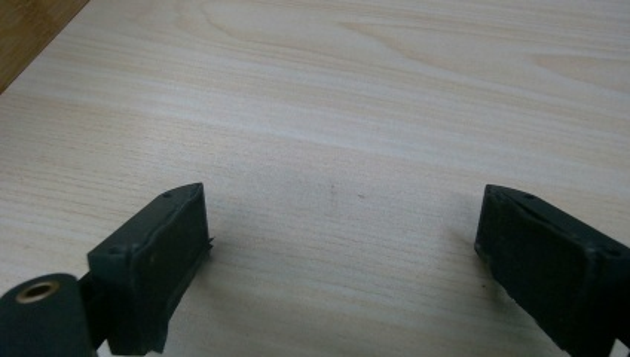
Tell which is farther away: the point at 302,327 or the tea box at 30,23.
the tea box at 30,23
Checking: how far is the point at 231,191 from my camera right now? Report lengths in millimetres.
around 111 mm
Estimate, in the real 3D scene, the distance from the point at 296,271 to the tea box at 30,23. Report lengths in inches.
around 6.1 in
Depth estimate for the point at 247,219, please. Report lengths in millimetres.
around 106 mm
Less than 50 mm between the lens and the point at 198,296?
no
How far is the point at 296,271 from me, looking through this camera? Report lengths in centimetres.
around 9.8 cm
